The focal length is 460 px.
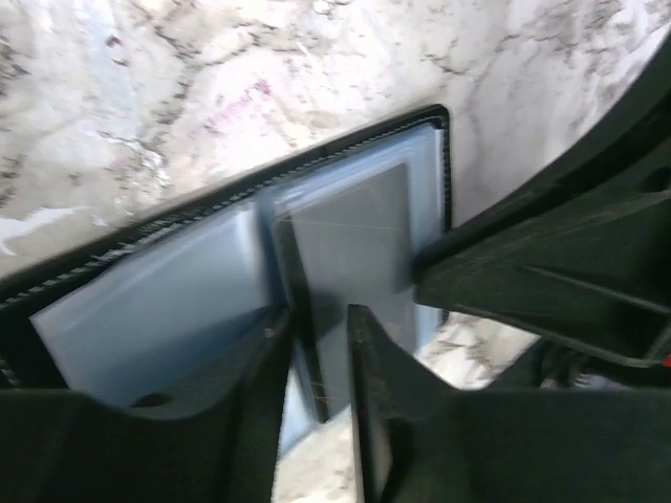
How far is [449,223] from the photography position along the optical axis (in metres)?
0.20

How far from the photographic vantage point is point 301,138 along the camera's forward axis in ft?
0.46

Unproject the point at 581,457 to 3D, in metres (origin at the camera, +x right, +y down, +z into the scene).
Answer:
(0.017, 0.014, 0.031)

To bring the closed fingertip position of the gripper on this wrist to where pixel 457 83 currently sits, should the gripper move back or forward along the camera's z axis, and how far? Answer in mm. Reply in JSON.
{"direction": "forward", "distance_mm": 33}

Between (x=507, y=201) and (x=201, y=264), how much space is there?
108mm

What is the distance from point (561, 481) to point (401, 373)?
5.8 cm

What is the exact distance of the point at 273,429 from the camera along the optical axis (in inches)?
4.43

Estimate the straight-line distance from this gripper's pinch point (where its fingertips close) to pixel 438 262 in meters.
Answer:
0.05

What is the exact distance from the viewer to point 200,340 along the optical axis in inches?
5.03

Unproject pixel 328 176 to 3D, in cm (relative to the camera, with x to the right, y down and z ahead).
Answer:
(-0.2, -2.3, 14.3)

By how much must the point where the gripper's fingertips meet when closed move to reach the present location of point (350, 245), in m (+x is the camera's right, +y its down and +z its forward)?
(0.011, -0.022, 0.004)

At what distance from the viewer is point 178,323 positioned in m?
0.12

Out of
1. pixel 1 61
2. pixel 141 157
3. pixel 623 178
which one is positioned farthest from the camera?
pixel 623 178

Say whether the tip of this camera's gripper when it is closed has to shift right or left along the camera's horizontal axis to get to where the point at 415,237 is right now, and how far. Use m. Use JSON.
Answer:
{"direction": "right", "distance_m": 0.036}

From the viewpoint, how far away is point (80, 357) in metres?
0.11

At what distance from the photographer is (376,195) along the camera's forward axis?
155mm

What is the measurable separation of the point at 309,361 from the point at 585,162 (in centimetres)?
11.5

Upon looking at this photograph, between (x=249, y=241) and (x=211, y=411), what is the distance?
0.07m

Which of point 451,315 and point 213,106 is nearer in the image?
point 213,106

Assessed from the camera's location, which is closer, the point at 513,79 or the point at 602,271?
the point at 602,271

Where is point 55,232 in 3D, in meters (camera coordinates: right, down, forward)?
(-0.062, -0.004, 0.101)

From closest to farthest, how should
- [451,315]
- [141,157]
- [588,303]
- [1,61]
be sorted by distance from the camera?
[1,61]
[141,157]
[588,303]
[451,315]

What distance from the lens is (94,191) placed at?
10.4 centimetres

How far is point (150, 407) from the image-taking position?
0.07 m

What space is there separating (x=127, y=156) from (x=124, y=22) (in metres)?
0.03

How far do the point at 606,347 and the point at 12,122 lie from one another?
17.9 centimetres

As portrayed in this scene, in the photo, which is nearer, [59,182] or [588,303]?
[59,182]
